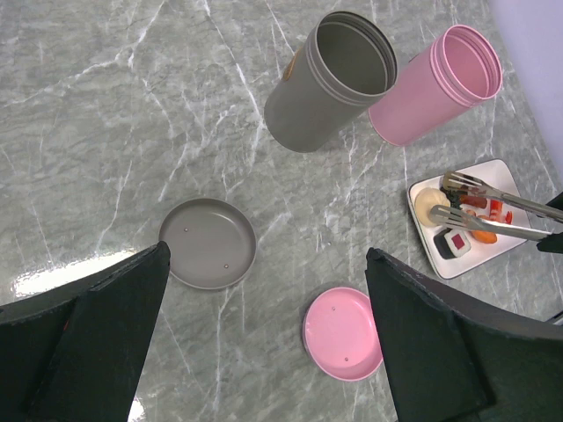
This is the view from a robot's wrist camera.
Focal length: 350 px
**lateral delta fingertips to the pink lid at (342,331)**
8.6cm to the right

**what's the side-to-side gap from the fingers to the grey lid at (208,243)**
8.1cm to the left

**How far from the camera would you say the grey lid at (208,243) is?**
41.2cm

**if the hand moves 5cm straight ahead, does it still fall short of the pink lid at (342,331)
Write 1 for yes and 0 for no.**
1

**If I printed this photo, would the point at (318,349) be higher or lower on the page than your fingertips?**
lower

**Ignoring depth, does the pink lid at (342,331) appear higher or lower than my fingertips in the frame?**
lower

